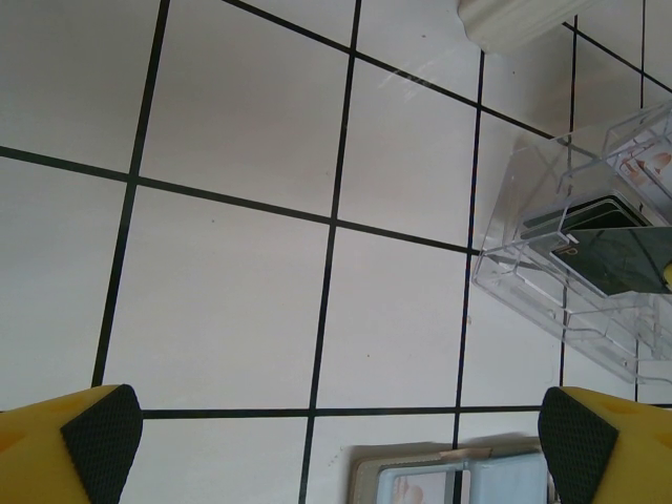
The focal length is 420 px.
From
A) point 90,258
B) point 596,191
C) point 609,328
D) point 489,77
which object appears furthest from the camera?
point 609,328

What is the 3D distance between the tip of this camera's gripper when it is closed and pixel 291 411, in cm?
12.4

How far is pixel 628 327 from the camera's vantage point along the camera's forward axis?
1.103 ft

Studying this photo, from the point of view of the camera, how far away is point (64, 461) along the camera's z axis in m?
0.069

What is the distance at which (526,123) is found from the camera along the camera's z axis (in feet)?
0.994

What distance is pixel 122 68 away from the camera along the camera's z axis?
18.2 cm

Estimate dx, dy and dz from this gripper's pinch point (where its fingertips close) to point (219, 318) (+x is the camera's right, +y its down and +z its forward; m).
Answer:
(-0.055, -0.004, 0.101)

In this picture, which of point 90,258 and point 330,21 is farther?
point 330,21

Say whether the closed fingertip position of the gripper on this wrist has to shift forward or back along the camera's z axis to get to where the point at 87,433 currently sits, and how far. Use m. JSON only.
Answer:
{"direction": "back", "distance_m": 0.019}

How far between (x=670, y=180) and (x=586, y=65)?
162mm

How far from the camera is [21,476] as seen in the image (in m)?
0.060

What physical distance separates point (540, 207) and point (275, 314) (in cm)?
17.0

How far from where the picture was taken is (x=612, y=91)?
357mm

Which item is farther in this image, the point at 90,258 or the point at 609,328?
the point at 609,328

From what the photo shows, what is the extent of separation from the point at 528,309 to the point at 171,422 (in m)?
0.236

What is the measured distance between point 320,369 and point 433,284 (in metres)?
0.088

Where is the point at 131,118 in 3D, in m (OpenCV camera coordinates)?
(-0.089, -0.060, 0.182)

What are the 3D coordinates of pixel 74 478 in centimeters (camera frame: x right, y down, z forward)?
(-4.5, 3.9, 7.2)

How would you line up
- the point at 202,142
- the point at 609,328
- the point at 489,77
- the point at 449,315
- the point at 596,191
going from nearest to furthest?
the point at 202,142
the point at 596,191
the point at 449,315
the point at 489,77
the point at 609,328

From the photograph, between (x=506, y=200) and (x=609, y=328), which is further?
(x=609, y=328)

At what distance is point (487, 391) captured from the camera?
0.268 meters

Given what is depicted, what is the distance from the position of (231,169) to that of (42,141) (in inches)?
3.03

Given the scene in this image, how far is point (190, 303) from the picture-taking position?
0.189 metres

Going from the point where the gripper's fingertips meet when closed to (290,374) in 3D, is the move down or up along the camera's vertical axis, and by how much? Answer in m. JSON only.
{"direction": "down", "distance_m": 0.026}

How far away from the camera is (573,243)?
0.240 meters

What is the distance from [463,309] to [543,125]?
0.160 m

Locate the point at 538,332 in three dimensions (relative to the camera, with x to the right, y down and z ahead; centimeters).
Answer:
(14.5, 5.5, 29.4)
